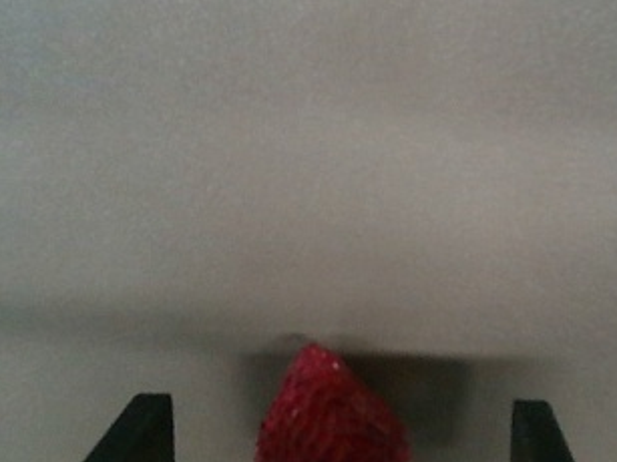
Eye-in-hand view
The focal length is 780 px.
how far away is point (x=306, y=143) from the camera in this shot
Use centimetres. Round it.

15

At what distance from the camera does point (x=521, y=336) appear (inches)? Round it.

6

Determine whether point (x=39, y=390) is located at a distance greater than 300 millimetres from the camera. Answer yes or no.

no

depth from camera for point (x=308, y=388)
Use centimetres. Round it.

16

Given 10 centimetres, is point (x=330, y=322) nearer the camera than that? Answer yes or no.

no

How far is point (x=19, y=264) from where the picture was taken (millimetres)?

170

